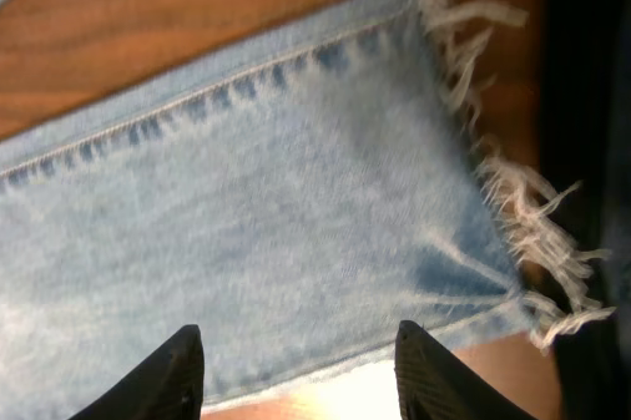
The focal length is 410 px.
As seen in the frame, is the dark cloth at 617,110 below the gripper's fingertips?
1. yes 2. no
2
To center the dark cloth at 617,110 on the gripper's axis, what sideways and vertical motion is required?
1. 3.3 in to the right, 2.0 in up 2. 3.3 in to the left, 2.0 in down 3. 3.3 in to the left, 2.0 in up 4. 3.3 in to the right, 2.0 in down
1
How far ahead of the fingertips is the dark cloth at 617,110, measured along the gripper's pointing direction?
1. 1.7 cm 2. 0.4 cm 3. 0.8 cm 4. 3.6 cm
4
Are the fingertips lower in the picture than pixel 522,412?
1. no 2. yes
1
